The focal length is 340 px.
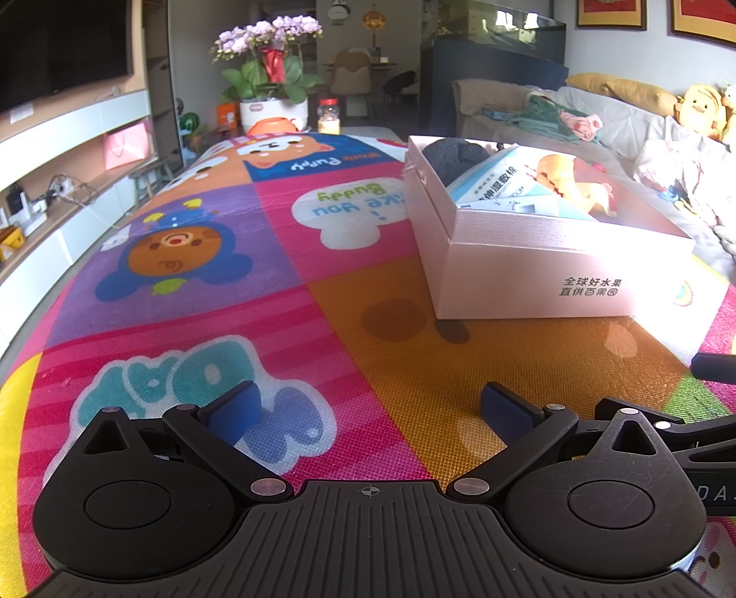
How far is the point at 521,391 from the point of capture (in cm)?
15.5

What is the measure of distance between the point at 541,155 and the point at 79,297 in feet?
1.241

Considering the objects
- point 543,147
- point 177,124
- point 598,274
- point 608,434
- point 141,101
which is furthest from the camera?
point 177,124

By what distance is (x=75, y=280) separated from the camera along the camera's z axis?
0.217 m

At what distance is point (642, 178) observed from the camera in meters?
0.826

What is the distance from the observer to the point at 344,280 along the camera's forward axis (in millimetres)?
228

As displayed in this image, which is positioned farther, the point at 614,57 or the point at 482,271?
the point at 614,57

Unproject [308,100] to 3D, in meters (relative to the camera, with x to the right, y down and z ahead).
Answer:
(-0.228, -0.774, 1.140)

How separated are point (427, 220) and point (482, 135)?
1.593 meters

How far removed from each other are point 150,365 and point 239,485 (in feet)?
0.447

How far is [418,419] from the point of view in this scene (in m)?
0.145

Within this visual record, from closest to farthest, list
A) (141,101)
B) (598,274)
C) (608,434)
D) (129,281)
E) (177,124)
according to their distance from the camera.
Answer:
(608,434)
(598,274)
(129,281)
(141,101)
(177,124)

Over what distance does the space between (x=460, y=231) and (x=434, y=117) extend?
216.6 centimetres

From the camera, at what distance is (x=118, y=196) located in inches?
62.50

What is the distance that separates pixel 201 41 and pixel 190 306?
12.557 ft

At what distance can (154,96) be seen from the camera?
1863 mm

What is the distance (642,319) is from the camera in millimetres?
194

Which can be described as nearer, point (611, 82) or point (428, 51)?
point (611, 82)

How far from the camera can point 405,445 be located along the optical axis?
5.31 inches

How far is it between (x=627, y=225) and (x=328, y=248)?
259mm

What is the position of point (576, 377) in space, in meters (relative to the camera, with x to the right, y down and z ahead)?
(0.112, 0.040, 0.159)

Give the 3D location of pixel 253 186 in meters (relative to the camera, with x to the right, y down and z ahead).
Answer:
(-0.126, -0.127, 0.347)

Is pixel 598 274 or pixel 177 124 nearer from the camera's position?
pixel 598 274
